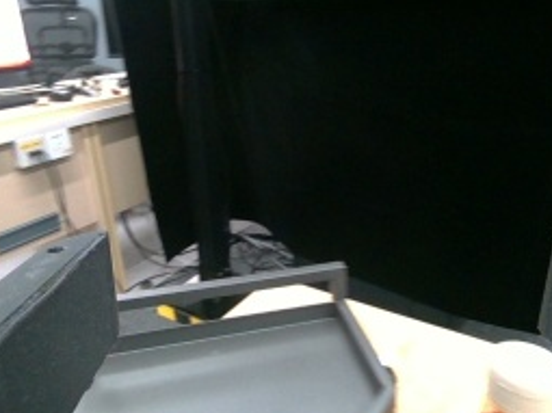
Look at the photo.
In this image, the depth of the point at (509, 325) is roughly 121 cm.
The range from the camera to the point at (364, 280) is 145 cm.
The photo places the point at (141, 236) at a depth of 216 cm.
The point at (98, 117) sits 154 cm from the camera.
From where the picture was taken, the point at (59, 107) is about 147 cm away.
The vector from the point at (509, 325) to the point at (141, 236) has a length of 156 cm.
From the viewpoint of this photo, the point at (507, 96) is 104 cm away.
The point at (332, 55) has a depth from the camera of 126 cm.
